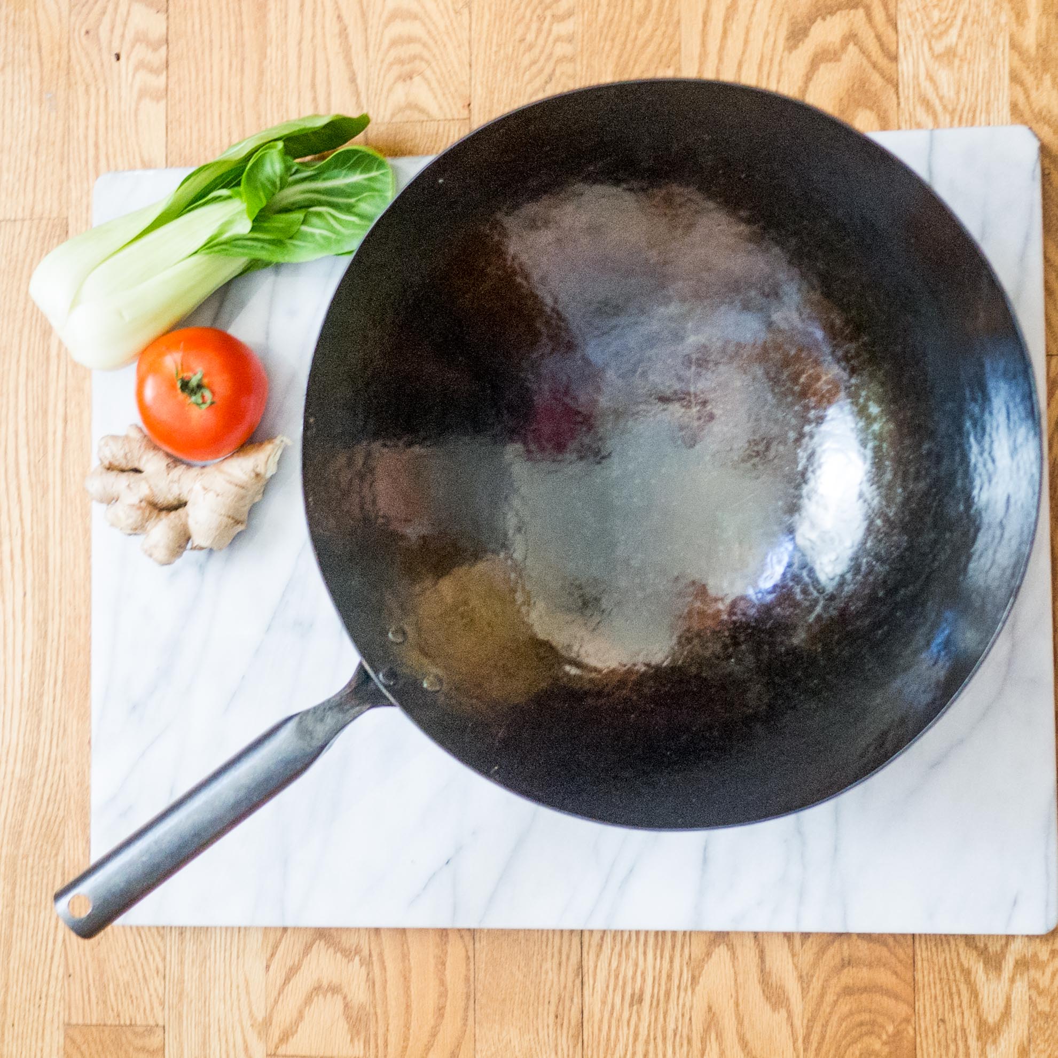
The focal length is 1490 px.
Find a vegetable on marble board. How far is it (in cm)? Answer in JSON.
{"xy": [214, 235], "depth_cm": 77.0}
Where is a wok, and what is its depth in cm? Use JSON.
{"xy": [649, 465], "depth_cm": 75.4}
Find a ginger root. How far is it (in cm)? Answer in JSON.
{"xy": [178, 492], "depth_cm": 77.4}
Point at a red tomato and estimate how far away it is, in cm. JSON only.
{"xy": [200, 392], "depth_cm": 74.7}
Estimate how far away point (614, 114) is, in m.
0.697
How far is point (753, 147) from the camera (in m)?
0.699
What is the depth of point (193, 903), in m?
0.785
